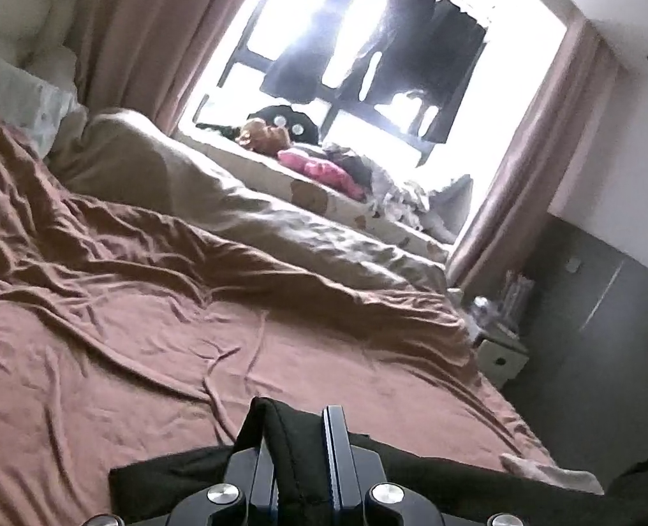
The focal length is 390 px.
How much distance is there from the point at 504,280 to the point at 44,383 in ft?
6.581

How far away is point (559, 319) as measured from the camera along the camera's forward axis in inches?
66.80

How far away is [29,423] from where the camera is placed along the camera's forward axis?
0.322m

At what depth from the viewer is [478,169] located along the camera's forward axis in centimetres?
199.6

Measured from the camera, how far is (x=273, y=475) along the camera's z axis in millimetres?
84

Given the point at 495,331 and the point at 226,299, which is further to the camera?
the point at 495,331

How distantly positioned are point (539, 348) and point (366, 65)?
5.666 ft

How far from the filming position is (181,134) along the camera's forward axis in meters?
1.483

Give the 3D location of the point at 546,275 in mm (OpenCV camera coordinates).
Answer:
(1195, 34, 1854)

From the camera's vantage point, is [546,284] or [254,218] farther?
[546,284]

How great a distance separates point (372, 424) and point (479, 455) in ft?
0.880

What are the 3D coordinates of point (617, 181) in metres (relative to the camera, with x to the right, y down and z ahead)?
(1.527, -0.479, 1.591)

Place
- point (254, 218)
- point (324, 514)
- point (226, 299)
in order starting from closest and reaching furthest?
point (324, 514) < point (226, 299) < point (254, 218)

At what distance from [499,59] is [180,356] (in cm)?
244.6

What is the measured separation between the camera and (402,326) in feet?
3.396

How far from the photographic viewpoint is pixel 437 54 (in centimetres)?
186.0

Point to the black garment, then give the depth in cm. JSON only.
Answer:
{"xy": [298, 465], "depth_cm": 9.1}

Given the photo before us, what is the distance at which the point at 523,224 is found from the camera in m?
1.836
